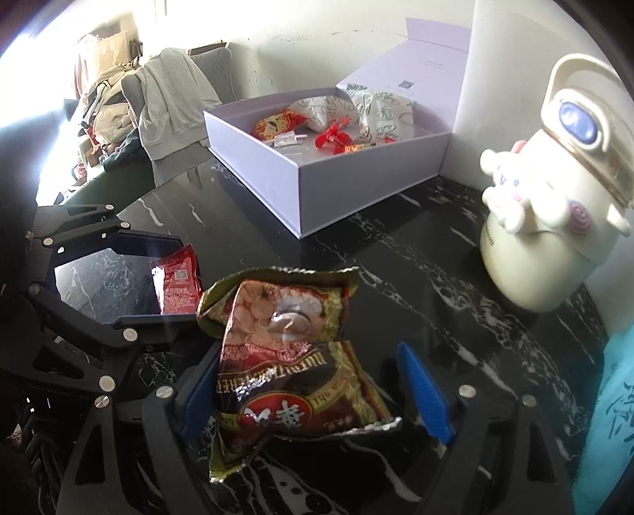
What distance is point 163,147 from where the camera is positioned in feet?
1.950

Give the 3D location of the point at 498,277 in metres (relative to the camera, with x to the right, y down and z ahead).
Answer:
(0.132, 0.002, 0.139)

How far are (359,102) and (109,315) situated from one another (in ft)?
1.090

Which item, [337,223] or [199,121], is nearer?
[337,223]

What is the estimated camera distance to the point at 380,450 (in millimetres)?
94

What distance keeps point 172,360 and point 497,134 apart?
345mm

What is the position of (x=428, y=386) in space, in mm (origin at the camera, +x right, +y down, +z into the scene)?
(41, 41, 75)

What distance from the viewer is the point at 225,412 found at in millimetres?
78

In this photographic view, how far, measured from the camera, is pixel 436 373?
0.078 metres

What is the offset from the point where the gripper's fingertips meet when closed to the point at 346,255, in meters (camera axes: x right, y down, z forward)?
(0.021, -0.050, 0.038)

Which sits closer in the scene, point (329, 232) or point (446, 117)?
point (329, 232)

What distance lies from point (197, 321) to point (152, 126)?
758mm

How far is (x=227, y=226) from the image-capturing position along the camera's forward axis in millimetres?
185

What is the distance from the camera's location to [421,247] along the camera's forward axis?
17.4 centimetres

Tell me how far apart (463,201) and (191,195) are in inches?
11.06

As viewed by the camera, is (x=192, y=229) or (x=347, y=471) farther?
(x=192, y=229)

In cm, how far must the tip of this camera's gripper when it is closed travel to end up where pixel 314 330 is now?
3.2

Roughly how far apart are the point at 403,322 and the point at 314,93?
35.1cm

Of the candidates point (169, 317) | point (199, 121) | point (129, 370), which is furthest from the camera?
point (199, 121)

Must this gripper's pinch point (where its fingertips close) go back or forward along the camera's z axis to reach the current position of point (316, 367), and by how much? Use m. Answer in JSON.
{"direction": "back", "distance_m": 0.045}

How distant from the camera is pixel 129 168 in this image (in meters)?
0.625

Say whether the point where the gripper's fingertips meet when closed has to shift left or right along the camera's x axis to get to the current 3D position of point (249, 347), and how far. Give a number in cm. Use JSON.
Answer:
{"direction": "left", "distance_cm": 2.8}

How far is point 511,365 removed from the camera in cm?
11.4

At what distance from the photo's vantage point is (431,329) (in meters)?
0.134

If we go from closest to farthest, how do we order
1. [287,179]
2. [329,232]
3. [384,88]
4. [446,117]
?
[287,179] → [329,232] → [446,117] → [384,88]

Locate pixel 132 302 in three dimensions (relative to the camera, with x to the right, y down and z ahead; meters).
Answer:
(-0.134, 0.020, 0.141)

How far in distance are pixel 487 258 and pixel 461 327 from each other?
58 mm
